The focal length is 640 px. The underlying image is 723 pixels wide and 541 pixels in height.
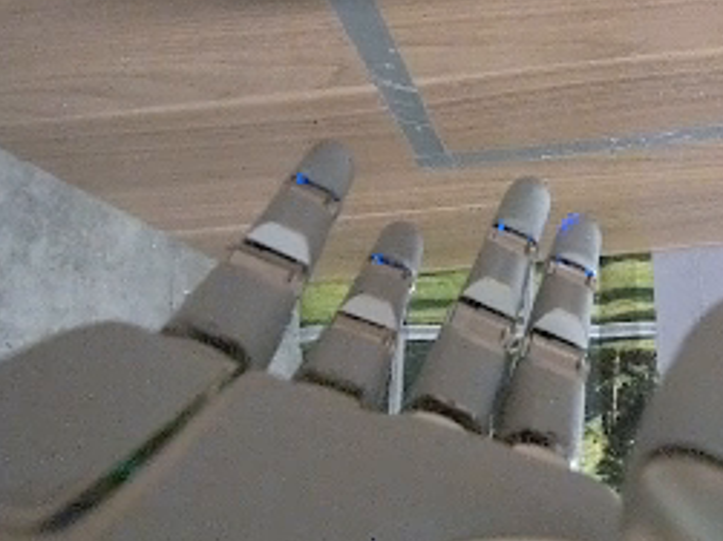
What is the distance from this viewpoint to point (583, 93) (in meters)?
0.317

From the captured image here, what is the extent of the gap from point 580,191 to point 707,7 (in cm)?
20.1

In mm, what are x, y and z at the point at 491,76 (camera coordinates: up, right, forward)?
(88, 64, 307)

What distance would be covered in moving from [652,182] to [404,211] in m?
0.183

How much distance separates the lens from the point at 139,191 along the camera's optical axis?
0.456m

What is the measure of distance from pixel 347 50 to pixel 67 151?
185 millimetres

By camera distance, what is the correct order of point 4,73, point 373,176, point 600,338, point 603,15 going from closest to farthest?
point 603,15 < point 4,73 < point 373,176 < point 600,338

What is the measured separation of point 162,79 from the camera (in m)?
0.327

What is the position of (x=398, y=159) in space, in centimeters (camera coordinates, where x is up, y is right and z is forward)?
(6.3, 2.6, 39.8)

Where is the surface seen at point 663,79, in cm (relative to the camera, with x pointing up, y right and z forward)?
(9.1, 15.3, 29.9)

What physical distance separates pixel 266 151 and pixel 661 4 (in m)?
0.231

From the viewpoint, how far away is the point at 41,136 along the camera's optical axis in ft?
1.277

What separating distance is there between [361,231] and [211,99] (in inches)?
8.03

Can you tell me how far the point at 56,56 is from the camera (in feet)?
1.029

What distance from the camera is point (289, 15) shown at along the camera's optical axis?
276 millimetres

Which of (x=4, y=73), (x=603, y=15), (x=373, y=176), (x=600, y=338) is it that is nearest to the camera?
(x=603, y=15)

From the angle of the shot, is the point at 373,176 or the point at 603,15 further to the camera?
the point at 373,176

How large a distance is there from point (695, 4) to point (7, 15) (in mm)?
275

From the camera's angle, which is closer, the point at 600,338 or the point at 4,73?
the point at 4,73

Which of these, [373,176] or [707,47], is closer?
[707,47]

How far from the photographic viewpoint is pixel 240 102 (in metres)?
0.344

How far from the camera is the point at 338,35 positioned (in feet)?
0.935

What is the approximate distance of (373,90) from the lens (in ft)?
1.069
